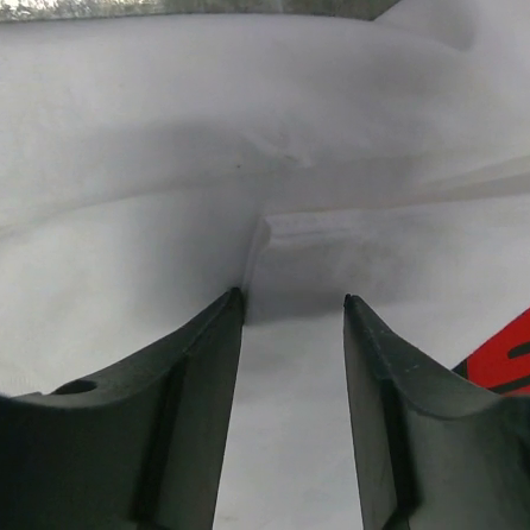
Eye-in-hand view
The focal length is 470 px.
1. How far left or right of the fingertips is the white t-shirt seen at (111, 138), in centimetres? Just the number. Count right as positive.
-4.1
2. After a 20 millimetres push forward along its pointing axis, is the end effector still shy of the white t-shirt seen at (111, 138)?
No.
